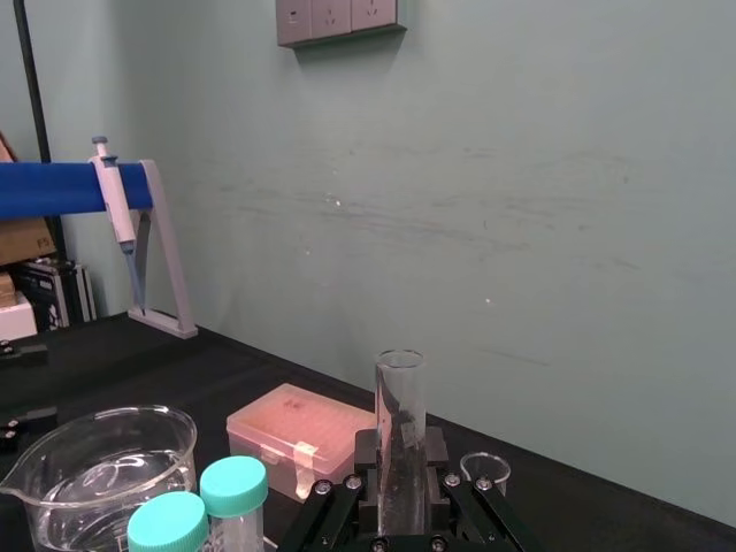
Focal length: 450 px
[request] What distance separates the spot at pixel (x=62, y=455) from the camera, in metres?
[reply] roughly 0.274m
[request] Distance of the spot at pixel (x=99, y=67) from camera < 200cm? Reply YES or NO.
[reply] YES
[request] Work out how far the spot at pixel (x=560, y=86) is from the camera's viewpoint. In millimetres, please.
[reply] roughly 625mm
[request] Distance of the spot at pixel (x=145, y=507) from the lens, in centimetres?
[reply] roughly 21.4cm
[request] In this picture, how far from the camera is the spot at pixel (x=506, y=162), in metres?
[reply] roughly 0.690m
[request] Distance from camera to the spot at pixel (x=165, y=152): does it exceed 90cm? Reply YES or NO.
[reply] YES
